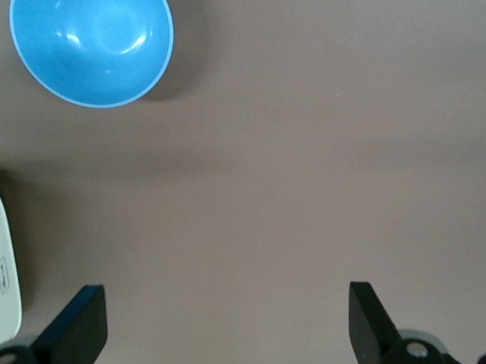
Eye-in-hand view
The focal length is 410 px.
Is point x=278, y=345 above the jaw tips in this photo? No.
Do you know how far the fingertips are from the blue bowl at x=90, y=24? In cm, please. The gap is 31.6 centimetres.
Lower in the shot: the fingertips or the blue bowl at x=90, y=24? The fingertips are lower in the shot.
